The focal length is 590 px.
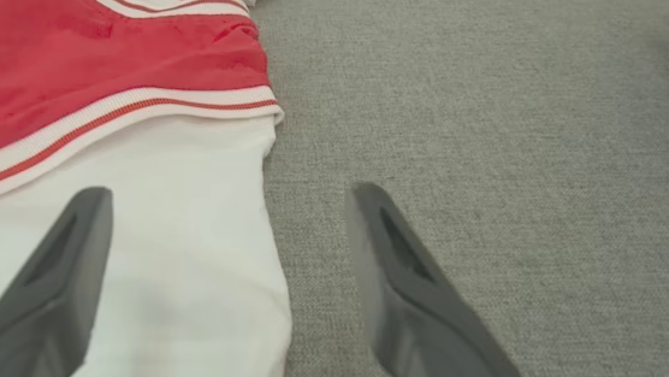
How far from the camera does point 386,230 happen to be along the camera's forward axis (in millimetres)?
103

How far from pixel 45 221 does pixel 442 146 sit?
0.459ft

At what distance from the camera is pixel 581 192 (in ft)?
0.68

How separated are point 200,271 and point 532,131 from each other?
138mm

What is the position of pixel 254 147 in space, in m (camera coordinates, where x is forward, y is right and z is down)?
(0.206, -0.028, -0.015)

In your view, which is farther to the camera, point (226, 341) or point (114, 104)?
point (114, 104)

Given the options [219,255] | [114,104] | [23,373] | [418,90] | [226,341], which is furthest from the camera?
[418,90]

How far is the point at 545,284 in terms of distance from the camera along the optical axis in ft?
0.59

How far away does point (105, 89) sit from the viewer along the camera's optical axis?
0.20m

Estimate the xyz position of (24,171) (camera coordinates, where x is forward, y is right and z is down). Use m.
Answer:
(0.186, -0.104, -0.006)

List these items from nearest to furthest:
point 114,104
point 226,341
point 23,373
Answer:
point 23,373, point 226,341, point 114,104

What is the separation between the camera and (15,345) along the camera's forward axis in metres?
0.07

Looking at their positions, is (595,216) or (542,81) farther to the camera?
(542,81)

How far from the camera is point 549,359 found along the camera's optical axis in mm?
162

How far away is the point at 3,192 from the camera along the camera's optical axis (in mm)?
183

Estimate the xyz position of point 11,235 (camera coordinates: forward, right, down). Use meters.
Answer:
(0.169, -0.099, 0.014)

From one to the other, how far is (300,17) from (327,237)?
0.15 metres

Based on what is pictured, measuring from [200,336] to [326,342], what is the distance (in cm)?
3.4

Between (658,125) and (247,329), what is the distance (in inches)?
7.10

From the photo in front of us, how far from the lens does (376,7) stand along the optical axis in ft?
1.02

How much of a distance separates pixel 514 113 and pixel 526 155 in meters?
0.03

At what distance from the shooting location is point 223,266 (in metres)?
0.17

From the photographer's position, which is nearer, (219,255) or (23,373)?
(23,373)
